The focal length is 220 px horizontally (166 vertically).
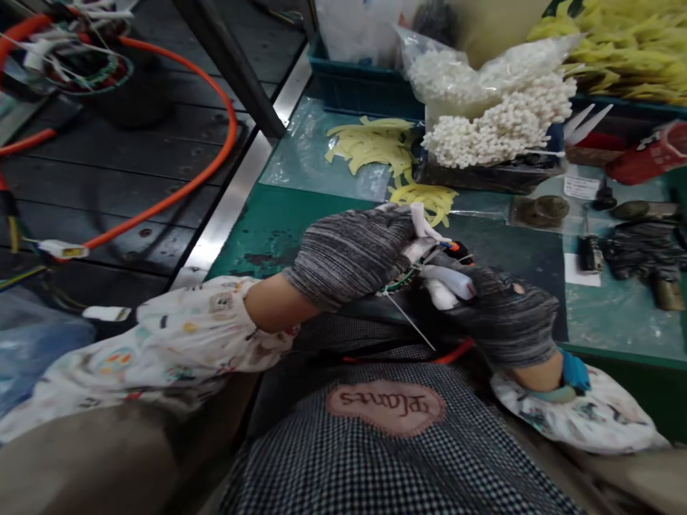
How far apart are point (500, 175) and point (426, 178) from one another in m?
0.110

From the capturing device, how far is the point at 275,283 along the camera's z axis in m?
0.192

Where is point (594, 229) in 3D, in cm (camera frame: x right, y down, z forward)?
(38.1, -5.8, 29.2)

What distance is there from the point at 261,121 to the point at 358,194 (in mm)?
208

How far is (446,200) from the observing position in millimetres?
337

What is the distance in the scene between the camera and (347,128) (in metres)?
0.398

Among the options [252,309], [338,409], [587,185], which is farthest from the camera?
[587,185]

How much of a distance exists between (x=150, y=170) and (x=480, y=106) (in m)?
0.504

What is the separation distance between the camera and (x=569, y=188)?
323 millimetres

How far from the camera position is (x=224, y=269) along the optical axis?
0.357 m

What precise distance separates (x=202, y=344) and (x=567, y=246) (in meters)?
0.471

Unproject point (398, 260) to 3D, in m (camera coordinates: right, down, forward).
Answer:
(0.047, 0.004, 0.185)

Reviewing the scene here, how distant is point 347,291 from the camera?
17.6cm

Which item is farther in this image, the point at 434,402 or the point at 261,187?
the point at 261,187

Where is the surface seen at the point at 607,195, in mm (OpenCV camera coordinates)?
(417, -131, 301)

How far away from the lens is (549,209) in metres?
0.313

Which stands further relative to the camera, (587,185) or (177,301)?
(587,185)

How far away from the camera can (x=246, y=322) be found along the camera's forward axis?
0.188 meters

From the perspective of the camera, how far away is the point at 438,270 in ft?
0.720

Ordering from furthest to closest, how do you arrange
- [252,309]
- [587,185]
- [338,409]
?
[587,185] → [338,409] → [252,309]

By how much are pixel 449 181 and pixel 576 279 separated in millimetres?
270

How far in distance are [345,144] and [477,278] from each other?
365 mm
